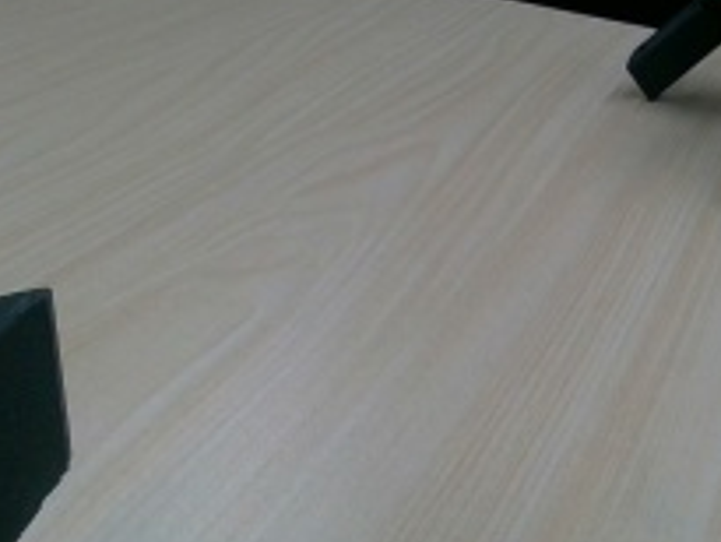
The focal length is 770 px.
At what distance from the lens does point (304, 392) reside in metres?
0.19

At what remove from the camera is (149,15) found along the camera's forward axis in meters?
0.43

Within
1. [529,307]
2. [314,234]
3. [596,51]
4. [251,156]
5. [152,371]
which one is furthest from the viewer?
[596,51]

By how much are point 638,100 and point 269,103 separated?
17.0 centimetres

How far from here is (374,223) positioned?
0.835ft

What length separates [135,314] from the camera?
211 mm

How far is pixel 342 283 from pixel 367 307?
0.01 meters

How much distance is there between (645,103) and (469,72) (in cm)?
8.4

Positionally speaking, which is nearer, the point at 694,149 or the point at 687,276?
the point at 687,276

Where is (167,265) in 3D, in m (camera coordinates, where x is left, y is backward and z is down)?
(0.058, -0.230, -0.002)

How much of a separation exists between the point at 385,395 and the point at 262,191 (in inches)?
4.23

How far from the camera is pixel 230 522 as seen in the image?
0.16 metres

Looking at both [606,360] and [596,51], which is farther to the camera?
[596,51]

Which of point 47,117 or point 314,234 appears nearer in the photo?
point 314,234

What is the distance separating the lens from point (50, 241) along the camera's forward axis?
23.8 cm

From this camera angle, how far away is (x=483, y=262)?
23.8 cm

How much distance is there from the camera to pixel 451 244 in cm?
24.6

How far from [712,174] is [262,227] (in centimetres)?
17.5

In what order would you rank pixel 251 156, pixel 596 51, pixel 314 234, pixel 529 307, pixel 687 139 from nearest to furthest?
pixel 529 307, pixel 314 234, pixel 251 156, pixel 687 139, pixel 596 51

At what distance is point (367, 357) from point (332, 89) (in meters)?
0.18

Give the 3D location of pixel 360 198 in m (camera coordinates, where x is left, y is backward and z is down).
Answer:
(0.000, -0.267, -0.025)

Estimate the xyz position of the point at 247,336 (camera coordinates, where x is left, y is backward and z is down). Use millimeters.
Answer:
(30, -205, 17)

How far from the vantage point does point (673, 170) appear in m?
0.30
